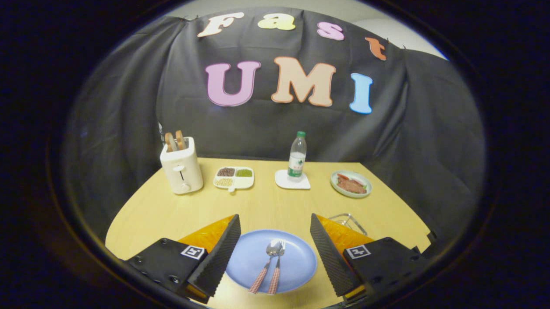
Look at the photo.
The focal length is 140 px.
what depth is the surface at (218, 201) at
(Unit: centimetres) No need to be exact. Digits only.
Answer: 42
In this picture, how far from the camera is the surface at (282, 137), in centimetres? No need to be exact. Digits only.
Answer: 80
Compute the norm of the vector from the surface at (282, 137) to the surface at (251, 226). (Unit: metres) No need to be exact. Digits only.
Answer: 0.58
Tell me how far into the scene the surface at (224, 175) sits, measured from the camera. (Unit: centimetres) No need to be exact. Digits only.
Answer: 55
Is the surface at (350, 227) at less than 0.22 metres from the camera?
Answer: No
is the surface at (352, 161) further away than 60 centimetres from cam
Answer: Yes
